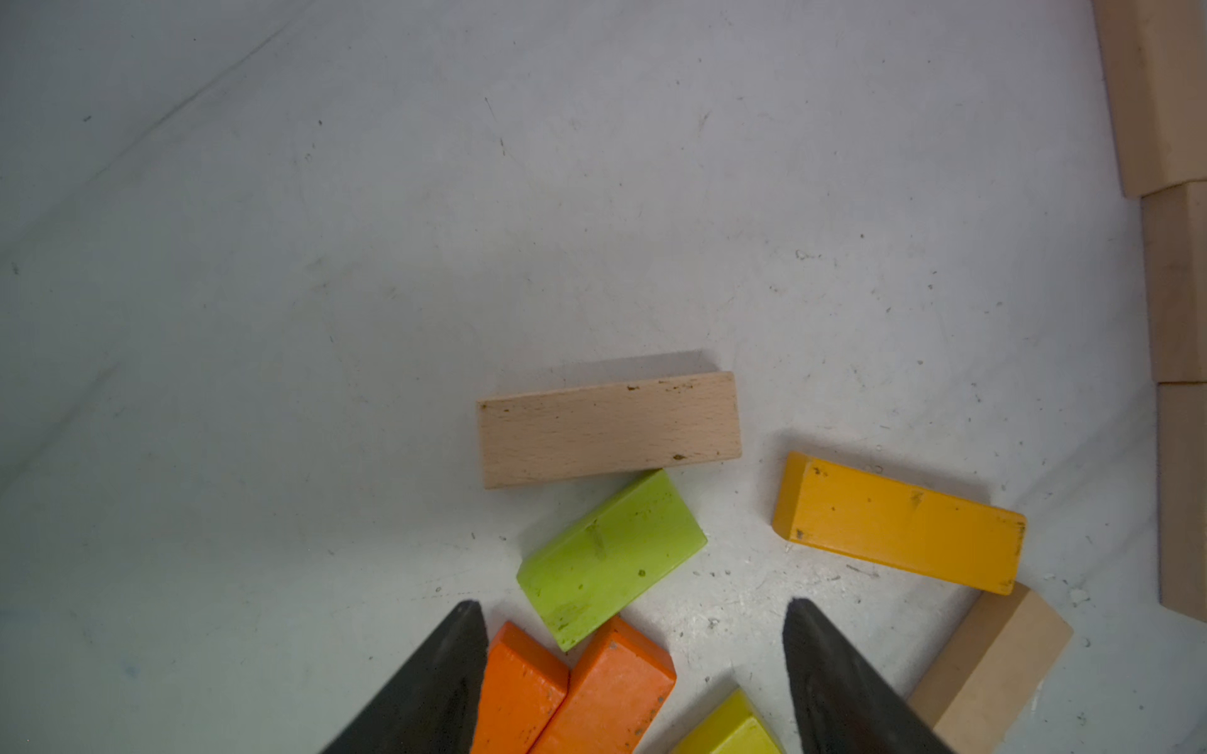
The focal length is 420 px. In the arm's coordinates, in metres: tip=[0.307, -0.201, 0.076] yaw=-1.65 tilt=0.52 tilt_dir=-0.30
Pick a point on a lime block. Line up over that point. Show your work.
Lime block: pixel (610, 558)
Where the gripper would land: (606, 543)
Gap right in the picture ≈ 0.001 m
Gap up in the picture ≈ -0.005 m
Picture right, in the arm's axes = (cos(yaw), sin(yaw)) = (cos(-1.65), sin(-1.65)) = (-0.079, -0.997)
Picture up, in the arm's axes = (-sin(yaw), cos(yaw)) = (0.997, -0.079)
Move = gap right * picture right + gap up * picture up = 0.001 * (-0.079, -0.997) + (-0.005) * (0.997, -0.079) = (-0.005, -0.001) m
New position = tip + move = (0.307, -0.201) + (-0.005, -0.001) = (0.302, -0.202) m
Distance to move = sqrt((-0.005)^2 + (-0.001)^2) = 0.005 m
Lined up to begin with (within 0.02 m)? 0.005 < 0.02, so yes
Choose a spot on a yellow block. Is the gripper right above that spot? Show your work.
Yellow block: pixel (731, 727)
Where the gripper would land: (606, 543)
Gap right in the picture ≈ 0.044 m
Gap up in the picture ≈ -0.063 m
Picture right, in the arm's axes = (cos(yaw), sin(yaw)) = (cos(-1.65), sin(-1.65)) = (-0.079, -0.997)
Picture up, in the arm's axes = (-sin(yaw), cos(yaw)) = (0.997, -0.079)
Move = gap right * picture right + gap up * picture up = 0.044 * (-0.079, -0.997) + (-0.063) * (0.997, -0.079) = (-0.066, -0.039) m
New position = tip + move = (0.307, -0.201) + (-0.066, -0.039) = (0.241, -0.240) m
Distance to move = sqrt((-0.066)^2 + (-0.039)^2) = 0.077 m
Lined up (within 0.02 m)? 0.077 >= 0.02, so no
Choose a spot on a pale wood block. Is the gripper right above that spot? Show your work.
Pale wood block: pixel (606, 427)
Where the gripper would land: (606, 543)
Gap right in the picture ≈ 0.000 m
Gap up in the picture ≈ 0.037 m
Picture right, in the arm's axes = (cos(yaw), sin(yaw)) = (cos(-1.65), sin(-1.65)) = (-0.079, -0.997)
Picture up, in the arm's axes = (-sin(yaw), cos(yaw)) = (0.997, -0.079)
Move = gap right * picture right + gap up * picture up = 0.000 * (-0.079, -0.997) + 0.037 * (0.997, -0.079) = (0.037, -0.003) m
New position = tip + move = (0.307, -0.201) + (0.037, -0.003) = (0.344, -0.204) m
Distance to move = sqrt(0.037^2 + (-0.003)^2) = 0.037 m
Lined up (within 0.02 m)? 0.037 >= 0.02, so no
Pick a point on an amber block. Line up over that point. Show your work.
Amber block: pixel (898, 523)
Where the gripper would land: (606, 543)
Gap right in the picture ≈ 0.105 m
Gap up in the picture ≈ 0.003 m
Picture right, in the arm's axes = (cos(yaw), sin(yaw)) = (cos(-1.65), sin(-1.65)) = (-0.079, -0.997)
Picture up, in the arm's axes = (-sin(yaw), cos(yaw)) = (0.997, -0.079)
Move = gap right * picture right + gap up * picture up = 0.105 * (-0.079, -0.997) + 0.003 * (0.997, -0.079) = (-0.005, -0.105) m
New position = tip + move = (0.307, -0.201) + (-0.005, -0.105) = (0.302, -0.306) m
Distance to move = sqrt((-0.005)^2 + (-0.105)^2) = 0.105 m
Lined up to begin with (within 0.02 m)? 0.105 >= 0.02, so no
